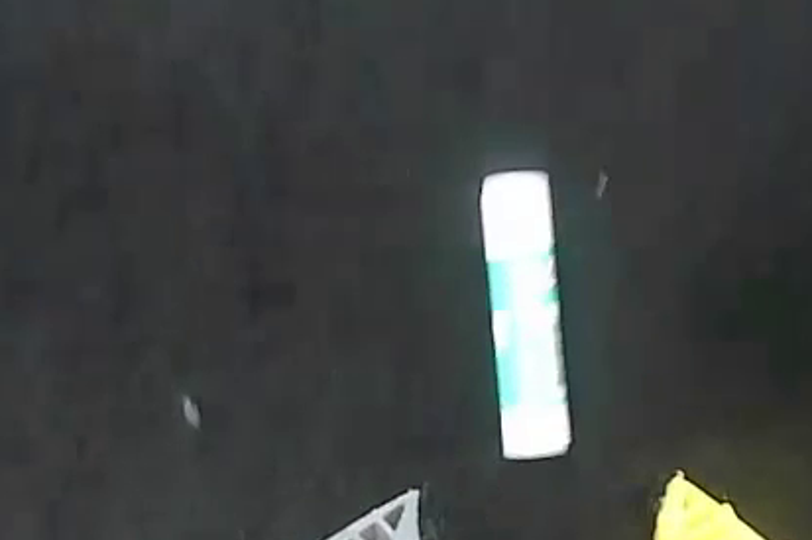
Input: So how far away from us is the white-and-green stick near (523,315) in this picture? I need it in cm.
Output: 26.3 cm
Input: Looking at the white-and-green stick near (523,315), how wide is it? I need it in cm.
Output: 2.0 cm
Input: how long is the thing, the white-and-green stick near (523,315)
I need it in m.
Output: 0.086 m
